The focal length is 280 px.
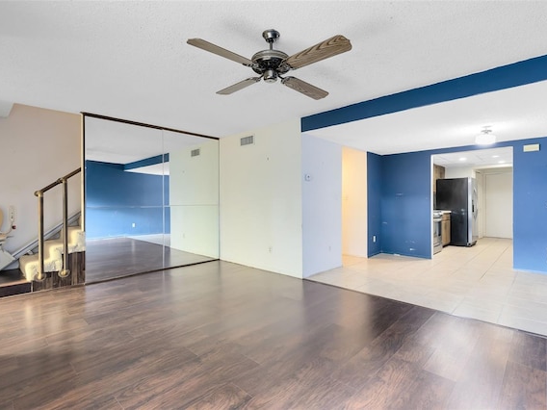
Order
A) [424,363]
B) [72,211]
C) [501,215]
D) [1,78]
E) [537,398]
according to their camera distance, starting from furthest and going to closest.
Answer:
1. [501,215]
2. [72,211]
3. [1,78]
4. [424,363]
5. [537,398]

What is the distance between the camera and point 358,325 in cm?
286

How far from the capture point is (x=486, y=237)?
9.28m

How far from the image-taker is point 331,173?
207 inches

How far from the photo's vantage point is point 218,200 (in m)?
6.02

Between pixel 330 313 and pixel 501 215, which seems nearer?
pixel 330 313

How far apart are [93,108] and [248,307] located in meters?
3.45

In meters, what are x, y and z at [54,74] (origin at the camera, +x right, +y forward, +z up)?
(-2.27, 2.93, 1.35)

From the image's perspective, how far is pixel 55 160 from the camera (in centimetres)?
477

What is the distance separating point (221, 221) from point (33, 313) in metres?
3.36

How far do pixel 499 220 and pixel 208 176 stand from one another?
9.18 metres

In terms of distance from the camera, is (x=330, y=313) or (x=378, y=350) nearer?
(x=378, y=350)

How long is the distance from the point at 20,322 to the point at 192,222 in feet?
10.8

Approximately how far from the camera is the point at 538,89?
2759mm

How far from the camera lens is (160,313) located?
3.17m

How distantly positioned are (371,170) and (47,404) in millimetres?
6198

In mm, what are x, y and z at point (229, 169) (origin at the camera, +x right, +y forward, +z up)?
(-892, 5767, 713)

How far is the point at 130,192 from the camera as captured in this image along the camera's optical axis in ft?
16.2

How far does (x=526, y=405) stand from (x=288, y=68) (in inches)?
111

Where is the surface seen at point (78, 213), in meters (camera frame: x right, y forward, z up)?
(-3.11, 4.51, -0.13)

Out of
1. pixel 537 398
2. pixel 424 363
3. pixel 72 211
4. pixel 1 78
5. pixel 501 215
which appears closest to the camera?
pixel 537 398

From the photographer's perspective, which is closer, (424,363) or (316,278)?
(424,363)

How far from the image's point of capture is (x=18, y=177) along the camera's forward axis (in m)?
4.42
